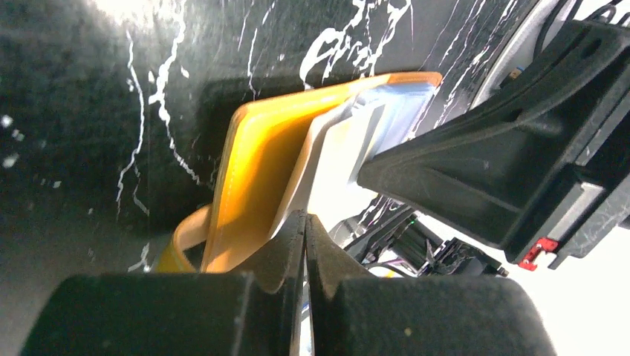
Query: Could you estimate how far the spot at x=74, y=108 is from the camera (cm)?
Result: Roughly 6.8 centimeters from the viewpoint.
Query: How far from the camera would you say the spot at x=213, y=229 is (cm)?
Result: The camera is 11.3 centimeters from the spot at x=213, y=229.
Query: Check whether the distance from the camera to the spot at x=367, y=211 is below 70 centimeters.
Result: Yes.
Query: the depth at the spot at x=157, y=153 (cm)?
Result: Approximately 9.1 centimeters.
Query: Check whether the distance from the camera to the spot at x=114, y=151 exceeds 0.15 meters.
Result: No.
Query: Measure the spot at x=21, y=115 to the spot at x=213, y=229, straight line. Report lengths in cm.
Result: 6.3 centimeters
